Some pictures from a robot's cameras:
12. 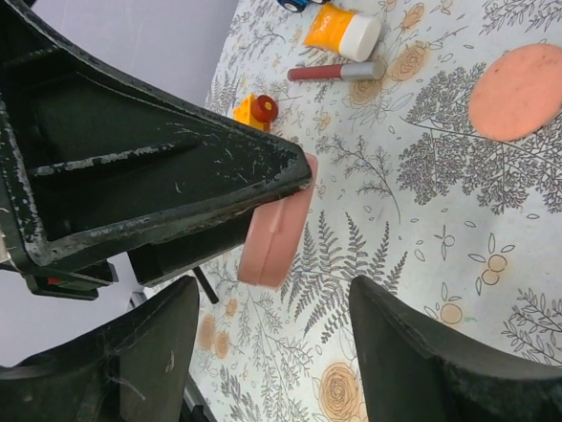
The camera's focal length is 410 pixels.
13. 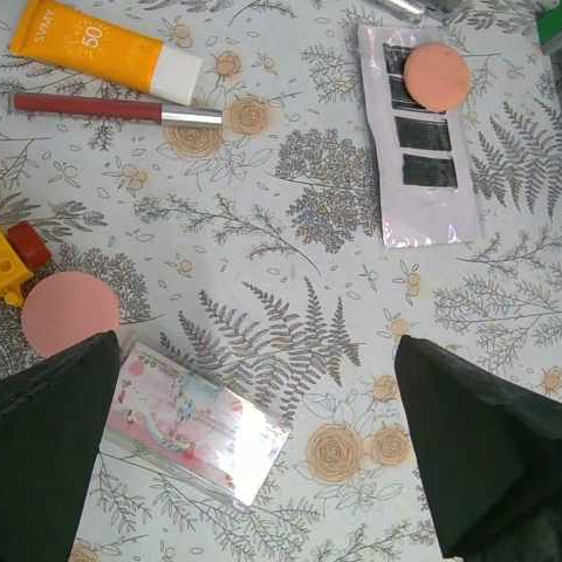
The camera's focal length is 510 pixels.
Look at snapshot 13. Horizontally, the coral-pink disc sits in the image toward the left.
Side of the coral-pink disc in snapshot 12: right.
